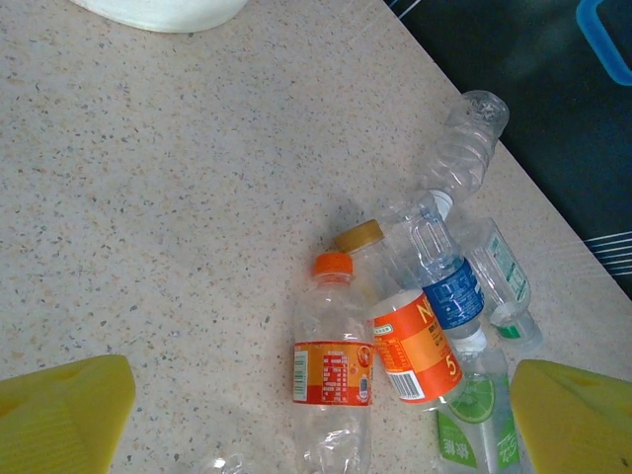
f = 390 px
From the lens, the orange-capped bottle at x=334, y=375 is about 10 inches away.
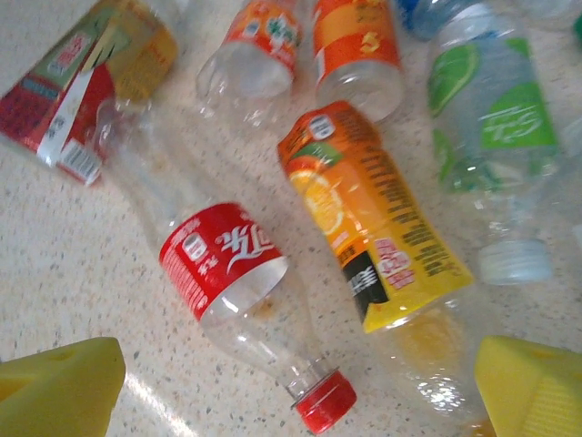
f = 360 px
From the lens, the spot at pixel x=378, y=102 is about 9 inches away.
